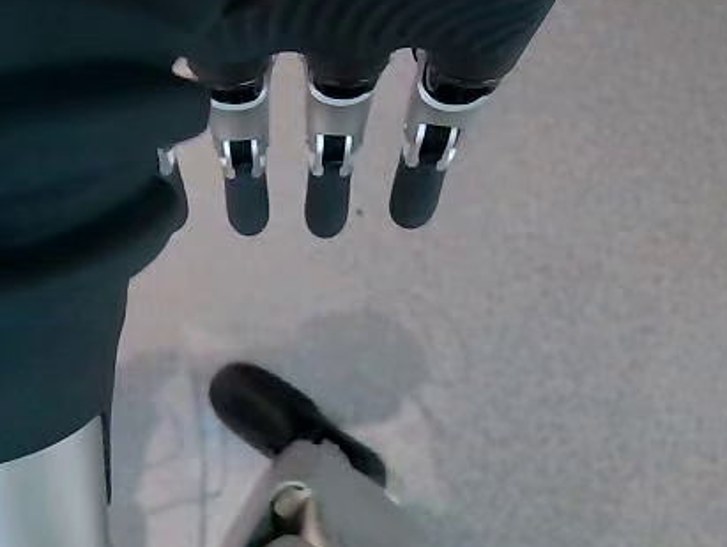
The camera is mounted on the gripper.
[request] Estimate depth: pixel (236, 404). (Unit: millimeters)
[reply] approx. 529 millimeters
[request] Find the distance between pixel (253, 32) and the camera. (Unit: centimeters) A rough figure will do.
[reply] approx. 9 centimeters
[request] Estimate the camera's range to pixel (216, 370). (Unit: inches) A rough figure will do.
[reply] approx. 22 inches
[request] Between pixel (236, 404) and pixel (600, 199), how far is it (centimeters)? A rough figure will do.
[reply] approx. 40 centimeters
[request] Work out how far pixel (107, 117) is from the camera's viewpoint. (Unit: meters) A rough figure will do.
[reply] approx. 0.06 meters
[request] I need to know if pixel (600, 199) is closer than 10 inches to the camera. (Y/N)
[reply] N
